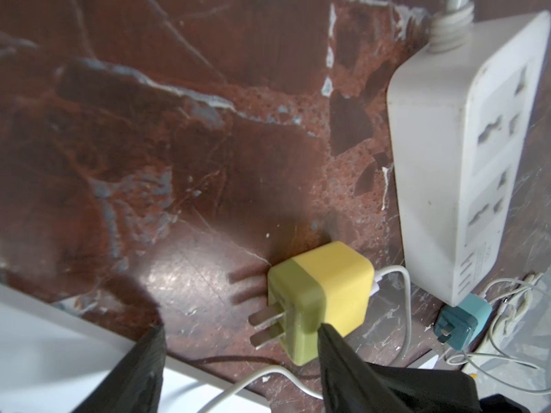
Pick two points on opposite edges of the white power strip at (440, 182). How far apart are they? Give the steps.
True size ≈ 15.2 cm
Endpoints: (416, 284), (478, 22)
Apparent size = √((478 − 416)² + (284 − 22)²) = 269 px
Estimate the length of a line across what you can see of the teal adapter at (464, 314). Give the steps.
True size ≈ 5.7 cm
Endpoints: (449, 345), (474, 295)
Apparent size = √((474 − 449)² + (345 − 295)²) = 56 px
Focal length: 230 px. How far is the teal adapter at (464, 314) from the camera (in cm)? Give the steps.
Depth = focal length × true size ÷ apparent size = 230 × 5.7 ÷ 56 = 23.4 cm
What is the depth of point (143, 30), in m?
0.061
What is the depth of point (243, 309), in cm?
11.7
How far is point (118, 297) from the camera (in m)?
0.086
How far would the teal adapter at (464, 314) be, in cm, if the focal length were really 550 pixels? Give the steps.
Depth = focal length × true size ÷ apparent size = 550 × 5.7 ÷ 56 = 56.0 cm
